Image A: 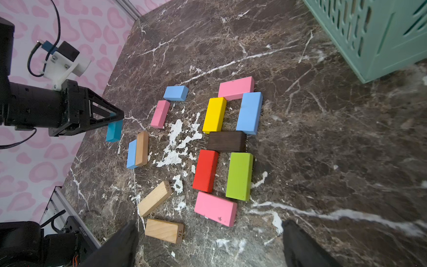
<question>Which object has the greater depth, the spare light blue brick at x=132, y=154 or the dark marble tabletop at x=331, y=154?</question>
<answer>spare light blue brick</answer>
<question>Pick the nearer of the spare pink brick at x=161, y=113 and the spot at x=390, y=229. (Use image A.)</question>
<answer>spot at x=390, y=229</answer>
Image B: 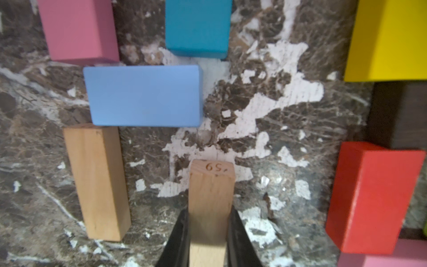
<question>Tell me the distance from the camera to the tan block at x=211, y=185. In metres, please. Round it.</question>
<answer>0.08</answer>
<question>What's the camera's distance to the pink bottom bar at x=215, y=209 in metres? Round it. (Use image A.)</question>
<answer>0.23</answer>
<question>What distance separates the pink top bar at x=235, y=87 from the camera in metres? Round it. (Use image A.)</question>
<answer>0.28</answer>
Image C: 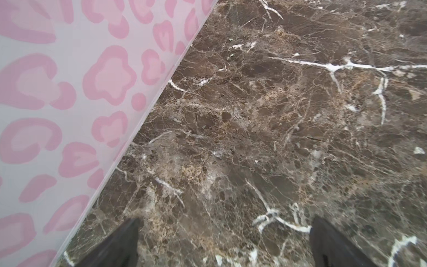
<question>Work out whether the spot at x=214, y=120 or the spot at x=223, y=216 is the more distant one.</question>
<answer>spot at x=214, y=120</answer>
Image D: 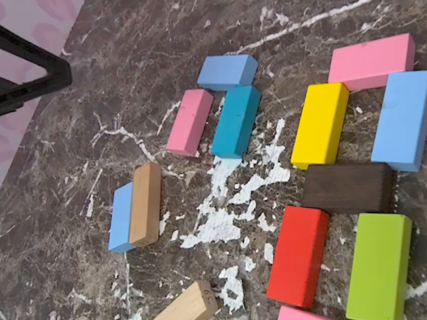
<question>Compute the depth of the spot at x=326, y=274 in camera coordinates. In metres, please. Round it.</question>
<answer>0.25</answer>
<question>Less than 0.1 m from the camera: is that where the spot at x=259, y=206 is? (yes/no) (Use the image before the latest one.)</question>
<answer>no</answer>
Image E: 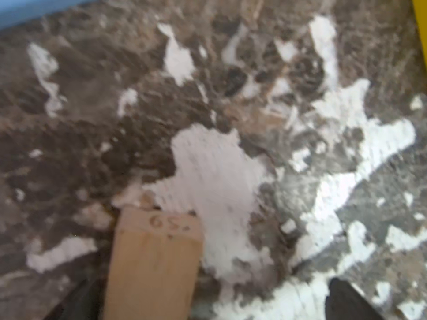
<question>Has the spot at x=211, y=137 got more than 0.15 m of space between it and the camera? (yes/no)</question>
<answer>no</answer>
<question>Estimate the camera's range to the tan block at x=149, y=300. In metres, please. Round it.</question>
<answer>0.09</answer>
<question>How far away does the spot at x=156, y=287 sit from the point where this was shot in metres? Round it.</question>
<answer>0.09</answer>
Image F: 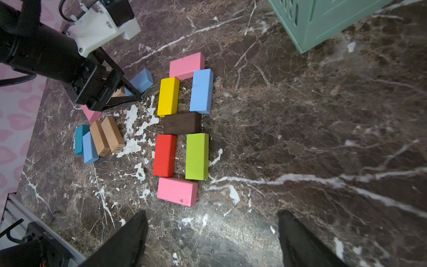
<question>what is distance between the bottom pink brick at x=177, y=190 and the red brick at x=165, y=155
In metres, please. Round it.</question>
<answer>0.05</answer>
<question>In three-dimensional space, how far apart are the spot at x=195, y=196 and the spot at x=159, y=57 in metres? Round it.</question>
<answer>0.25</answer>
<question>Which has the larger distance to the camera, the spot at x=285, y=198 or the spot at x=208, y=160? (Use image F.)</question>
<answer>spot at x=208, y=160</answer>
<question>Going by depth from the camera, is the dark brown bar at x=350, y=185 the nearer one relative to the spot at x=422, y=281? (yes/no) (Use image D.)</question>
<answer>no</answer>
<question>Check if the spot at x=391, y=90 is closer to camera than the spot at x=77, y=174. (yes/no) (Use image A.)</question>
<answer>yes</answer>
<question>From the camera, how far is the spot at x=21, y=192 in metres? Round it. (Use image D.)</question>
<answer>0.64</answer>
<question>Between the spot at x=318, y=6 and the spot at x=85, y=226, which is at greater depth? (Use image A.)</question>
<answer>spot at x=85, y=226</answer>
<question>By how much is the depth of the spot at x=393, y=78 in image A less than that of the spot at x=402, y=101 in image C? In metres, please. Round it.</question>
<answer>0.04</answer>
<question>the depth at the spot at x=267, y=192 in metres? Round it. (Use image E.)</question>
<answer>0.10</answer>
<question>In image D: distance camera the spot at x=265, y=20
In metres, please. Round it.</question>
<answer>0.39</answer>
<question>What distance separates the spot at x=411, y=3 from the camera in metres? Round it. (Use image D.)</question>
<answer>0.27</answer>
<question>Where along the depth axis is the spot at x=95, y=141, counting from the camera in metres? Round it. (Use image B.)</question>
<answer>0.09</answer>
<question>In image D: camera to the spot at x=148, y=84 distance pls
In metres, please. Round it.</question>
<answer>0.50</answer>
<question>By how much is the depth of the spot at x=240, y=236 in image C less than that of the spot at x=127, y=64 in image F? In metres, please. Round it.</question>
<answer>0.11</answer>
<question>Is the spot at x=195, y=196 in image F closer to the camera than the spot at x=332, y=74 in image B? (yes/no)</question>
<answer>no</answer>
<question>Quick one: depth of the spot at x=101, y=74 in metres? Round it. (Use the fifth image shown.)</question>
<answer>0.08</answer>
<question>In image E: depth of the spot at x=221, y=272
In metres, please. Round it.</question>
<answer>0.11</answer>
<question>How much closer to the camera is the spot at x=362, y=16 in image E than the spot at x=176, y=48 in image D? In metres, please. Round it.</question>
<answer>0.40</answer>
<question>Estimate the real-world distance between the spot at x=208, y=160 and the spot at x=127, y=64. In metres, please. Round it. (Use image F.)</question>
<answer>0.29</answer>
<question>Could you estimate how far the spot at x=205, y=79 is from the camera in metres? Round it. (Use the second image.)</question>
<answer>0.09</answer>
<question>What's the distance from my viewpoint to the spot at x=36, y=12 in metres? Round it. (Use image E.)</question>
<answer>0.07</answer>
